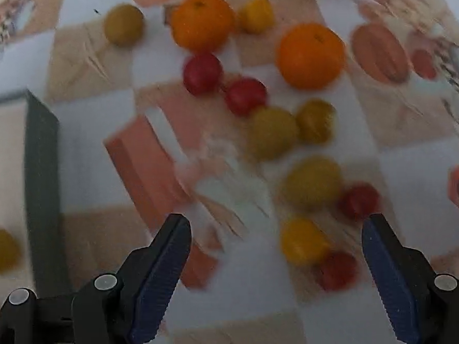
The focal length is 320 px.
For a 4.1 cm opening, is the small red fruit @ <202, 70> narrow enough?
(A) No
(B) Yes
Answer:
(B) Yes
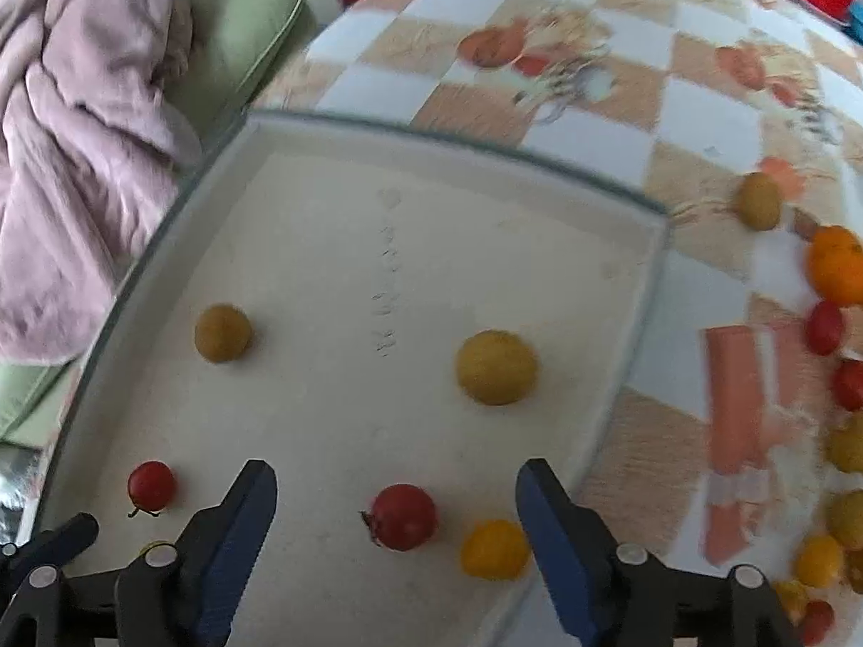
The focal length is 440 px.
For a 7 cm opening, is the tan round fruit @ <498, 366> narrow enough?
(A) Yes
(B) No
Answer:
(A) Yes
